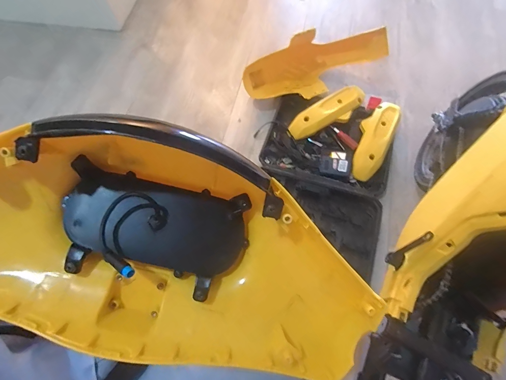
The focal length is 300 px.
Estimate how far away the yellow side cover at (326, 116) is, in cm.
104.2
